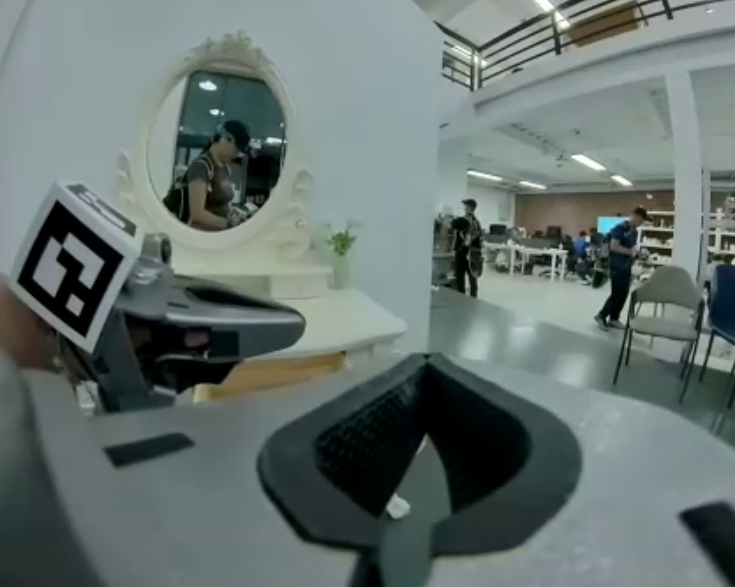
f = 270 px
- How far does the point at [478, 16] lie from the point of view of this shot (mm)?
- 2768 mm
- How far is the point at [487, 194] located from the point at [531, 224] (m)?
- 1.186 m
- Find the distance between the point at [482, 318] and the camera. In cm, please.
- 287.9 cm
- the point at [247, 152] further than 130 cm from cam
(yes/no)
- No
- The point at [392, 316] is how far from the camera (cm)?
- 72.8 cm
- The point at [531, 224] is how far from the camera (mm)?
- 4699 mm
